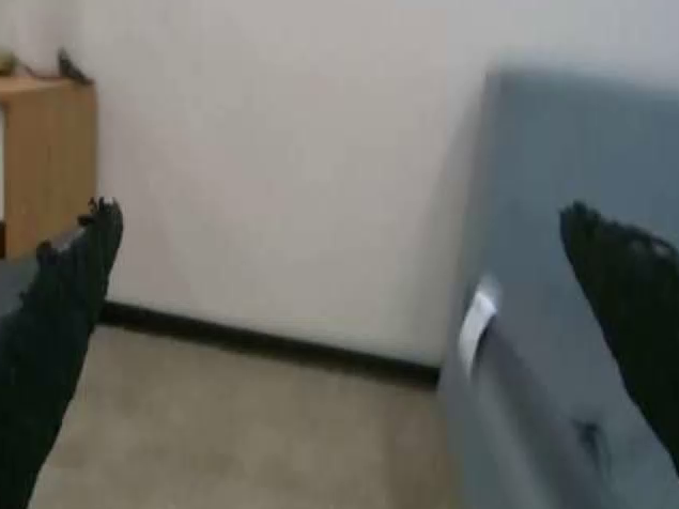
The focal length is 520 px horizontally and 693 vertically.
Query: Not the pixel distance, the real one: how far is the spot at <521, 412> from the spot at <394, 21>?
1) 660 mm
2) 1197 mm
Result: 1)
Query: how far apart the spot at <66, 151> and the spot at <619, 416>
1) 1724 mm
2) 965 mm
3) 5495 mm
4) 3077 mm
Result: 2)
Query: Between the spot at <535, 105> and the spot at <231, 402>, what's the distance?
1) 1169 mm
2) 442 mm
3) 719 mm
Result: 3)
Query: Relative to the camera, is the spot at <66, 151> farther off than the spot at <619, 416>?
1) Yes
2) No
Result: 1)
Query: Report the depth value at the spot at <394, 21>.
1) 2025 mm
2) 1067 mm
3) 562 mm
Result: 2)
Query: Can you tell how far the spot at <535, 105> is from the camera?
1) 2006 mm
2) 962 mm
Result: 2)
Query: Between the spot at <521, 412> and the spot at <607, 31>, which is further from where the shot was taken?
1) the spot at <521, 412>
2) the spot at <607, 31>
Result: 2)
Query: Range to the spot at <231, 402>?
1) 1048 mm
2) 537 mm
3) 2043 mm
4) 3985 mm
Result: 1)
